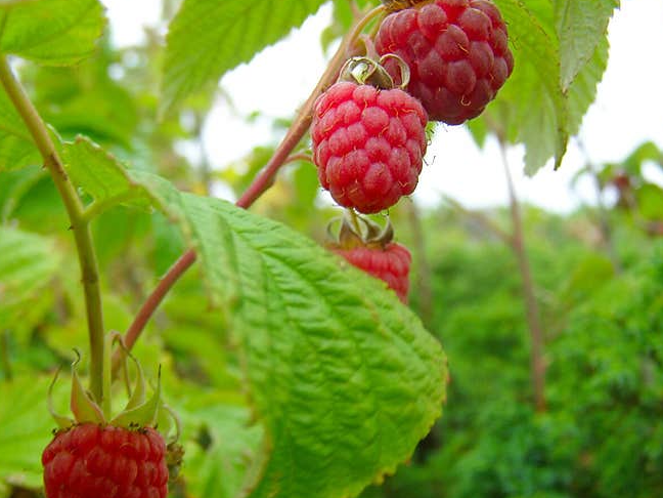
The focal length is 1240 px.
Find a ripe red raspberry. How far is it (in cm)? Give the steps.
Pixel: (449, 52)
Edges: (409, 7), (490, 101)
Apparent size = √((490 − 409)² + (101 − 7)²) = 124 px
True size ≈ 1.8 cm
Depth = focal length × true size / apparent size = 1240 × 1.8 / 124 = 18.0 cm
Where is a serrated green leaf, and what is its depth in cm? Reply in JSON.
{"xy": [308, 370], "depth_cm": 15.4}
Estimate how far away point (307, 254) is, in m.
0.16
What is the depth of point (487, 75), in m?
0.18
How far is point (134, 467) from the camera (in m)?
0.19
